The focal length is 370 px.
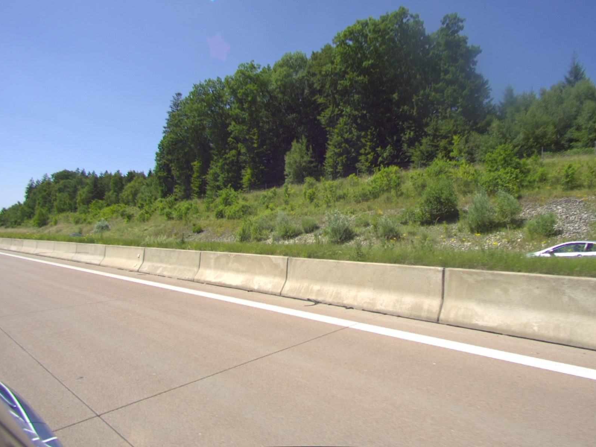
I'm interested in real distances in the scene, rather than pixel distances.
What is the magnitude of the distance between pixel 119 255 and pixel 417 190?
111 feet

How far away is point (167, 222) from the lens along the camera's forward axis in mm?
71217

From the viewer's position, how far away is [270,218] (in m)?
51.0

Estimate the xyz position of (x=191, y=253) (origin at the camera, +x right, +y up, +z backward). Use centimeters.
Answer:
(-306, -83, -1086)

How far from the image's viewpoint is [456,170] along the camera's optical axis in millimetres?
41862

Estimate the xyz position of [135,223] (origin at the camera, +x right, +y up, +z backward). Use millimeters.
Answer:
(-34634, -9, -80804)

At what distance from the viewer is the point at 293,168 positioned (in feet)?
225

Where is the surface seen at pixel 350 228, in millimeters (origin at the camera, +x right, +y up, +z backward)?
(5349, -483, -37320)

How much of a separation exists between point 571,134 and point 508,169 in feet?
75.2

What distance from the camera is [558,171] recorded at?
32.0 m

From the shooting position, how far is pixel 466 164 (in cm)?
4080

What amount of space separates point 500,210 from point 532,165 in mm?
10201

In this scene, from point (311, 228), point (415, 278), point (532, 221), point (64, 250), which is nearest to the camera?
point (415, 278)

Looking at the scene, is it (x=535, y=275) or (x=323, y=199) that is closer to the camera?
(x=535, y=275)

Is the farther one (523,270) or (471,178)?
(471,178)

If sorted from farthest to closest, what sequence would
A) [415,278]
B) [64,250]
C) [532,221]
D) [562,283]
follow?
[532,221], [64,250], [415,278], [562,283]

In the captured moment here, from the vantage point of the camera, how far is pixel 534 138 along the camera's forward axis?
48351 millimetres

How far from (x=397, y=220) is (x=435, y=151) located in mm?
22309

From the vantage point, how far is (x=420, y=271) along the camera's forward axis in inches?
236

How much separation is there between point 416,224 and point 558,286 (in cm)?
3089

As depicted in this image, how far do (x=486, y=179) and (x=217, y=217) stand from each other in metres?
39.6

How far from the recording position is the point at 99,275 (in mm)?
12292

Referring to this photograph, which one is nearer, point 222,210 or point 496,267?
point 496,267
